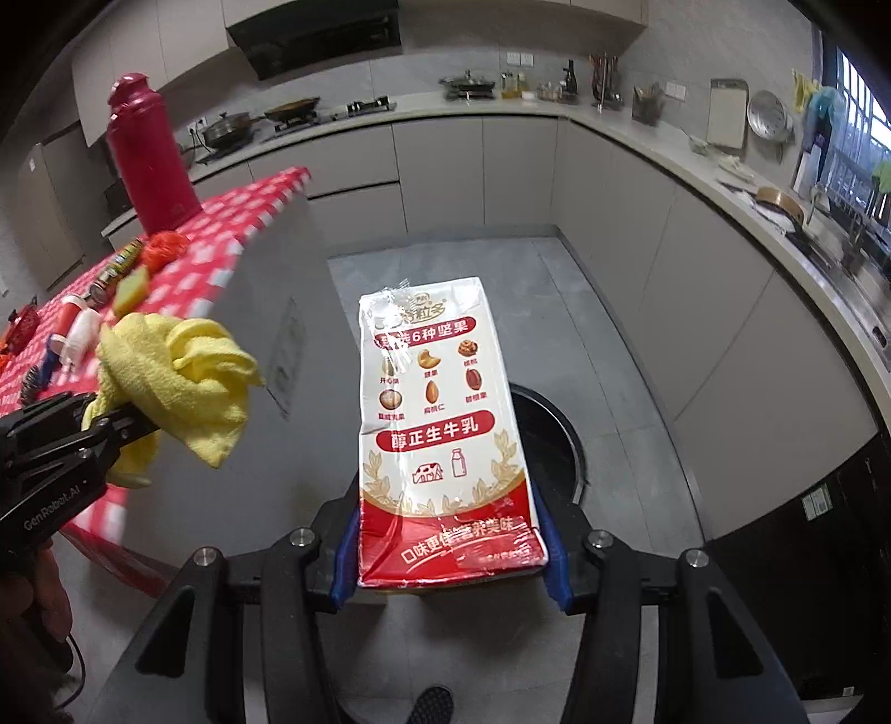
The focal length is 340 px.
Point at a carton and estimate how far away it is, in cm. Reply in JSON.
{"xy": [445, 422], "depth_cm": 10.1}
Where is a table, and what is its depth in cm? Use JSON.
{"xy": [234, 234], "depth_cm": 36.8}
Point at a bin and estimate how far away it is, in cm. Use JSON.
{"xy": [557, 445], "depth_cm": 41.0}
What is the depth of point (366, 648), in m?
0.738
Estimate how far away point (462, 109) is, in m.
1.241
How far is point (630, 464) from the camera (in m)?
1.025
